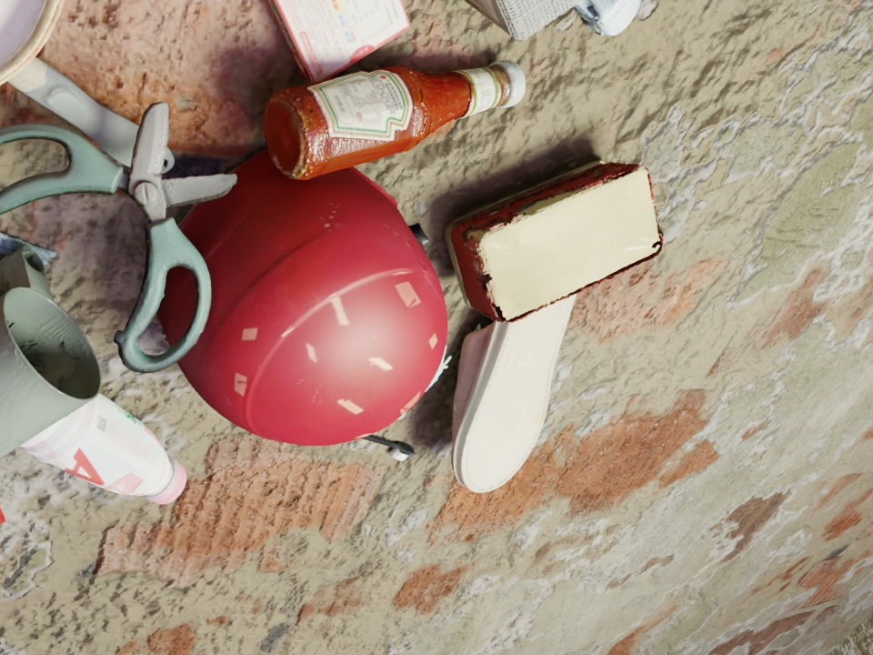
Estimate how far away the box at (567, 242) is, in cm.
69.9
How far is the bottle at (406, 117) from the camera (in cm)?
57.6
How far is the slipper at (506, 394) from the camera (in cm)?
82.1
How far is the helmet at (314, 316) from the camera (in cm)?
60.4
